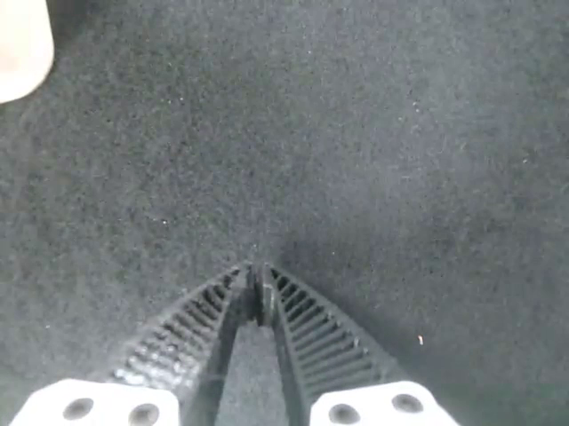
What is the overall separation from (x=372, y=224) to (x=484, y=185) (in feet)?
0.136

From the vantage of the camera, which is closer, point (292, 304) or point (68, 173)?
point (292, 304)

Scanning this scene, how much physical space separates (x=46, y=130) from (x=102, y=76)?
31 mm

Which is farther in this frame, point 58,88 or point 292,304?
point 58,88

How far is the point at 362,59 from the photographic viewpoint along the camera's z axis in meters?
0.151

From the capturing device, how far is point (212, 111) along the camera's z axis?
0.156 m

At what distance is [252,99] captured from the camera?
155 millimetres

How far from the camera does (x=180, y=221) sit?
14.7 cm

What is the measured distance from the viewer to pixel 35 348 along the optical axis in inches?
5.66

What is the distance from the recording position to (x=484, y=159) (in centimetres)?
14.6

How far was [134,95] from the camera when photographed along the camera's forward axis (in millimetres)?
159

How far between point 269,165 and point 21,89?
4.10 inches

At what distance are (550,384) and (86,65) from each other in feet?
0.688

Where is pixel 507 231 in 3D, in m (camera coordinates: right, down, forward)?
(0.081, 0.008, 0.144)

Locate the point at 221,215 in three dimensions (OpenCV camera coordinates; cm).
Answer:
(-2.2, 0.3, 15.3)

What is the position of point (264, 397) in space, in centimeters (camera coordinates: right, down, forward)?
(-0.5, 6.5, 13.9)

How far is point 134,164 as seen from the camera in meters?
0.157

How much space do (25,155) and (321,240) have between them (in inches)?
4.83

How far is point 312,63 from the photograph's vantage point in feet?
0.502

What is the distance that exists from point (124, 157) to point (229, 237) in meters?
0.054
